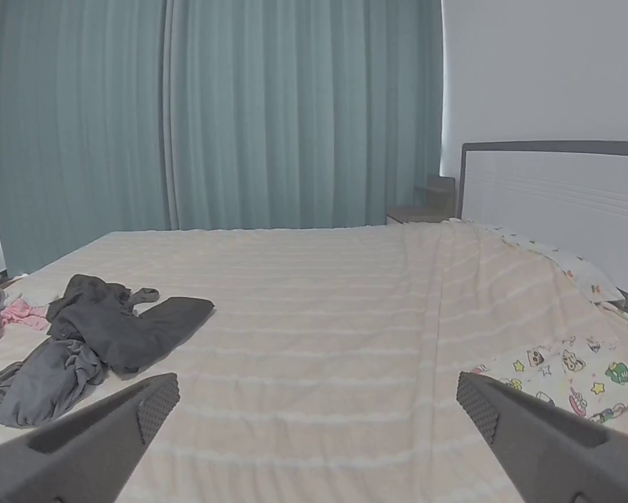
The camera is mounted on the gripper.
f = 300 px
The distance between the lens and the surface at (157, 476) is 297 mm.
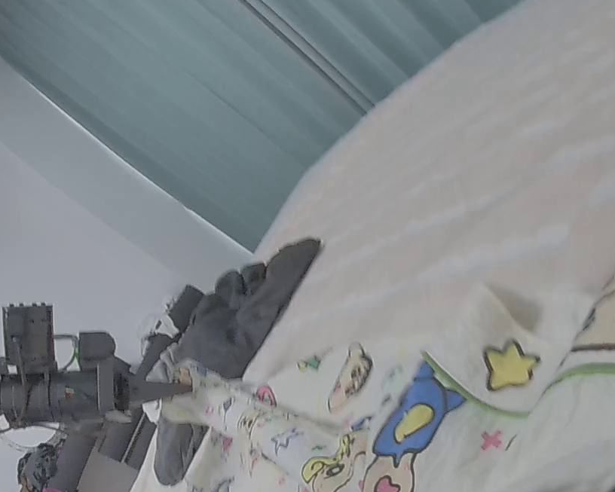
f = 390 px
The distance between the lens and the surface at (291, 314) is 568 mm.
